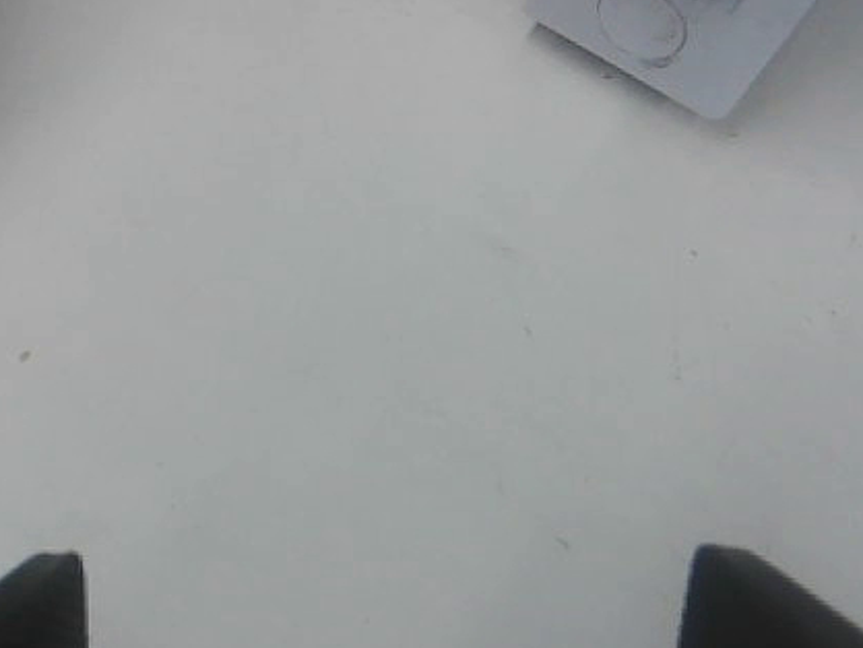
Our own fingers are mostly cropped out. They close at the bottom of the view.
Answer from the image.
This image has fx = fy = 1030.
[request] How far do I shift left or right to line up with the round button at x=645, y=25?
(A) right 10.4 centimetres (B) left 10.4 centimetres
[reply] A
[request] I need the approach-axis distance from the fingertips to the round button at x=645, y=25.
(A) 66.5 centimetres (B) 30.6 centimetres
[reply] B
